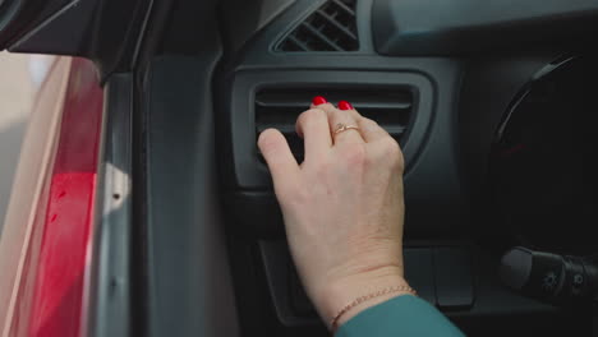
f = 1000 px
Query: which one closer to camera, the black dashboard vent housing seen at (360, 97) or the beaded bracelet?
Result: beaded bracelet
